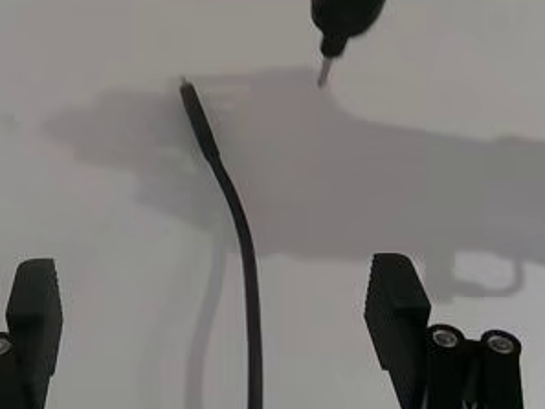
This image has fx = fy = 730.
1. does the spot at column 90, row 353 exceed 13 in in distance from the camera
nope
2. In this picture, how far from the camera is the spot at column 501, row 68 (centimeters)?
37.0 cm
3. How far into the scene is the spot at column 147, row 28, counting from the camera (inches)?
13.4 in
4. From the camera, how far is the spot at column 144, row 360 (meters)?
0.245 m
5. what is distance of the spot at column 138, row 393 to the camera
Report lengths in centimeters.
23.8 cm
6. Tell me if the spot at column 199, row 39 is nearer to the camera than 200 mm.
nope
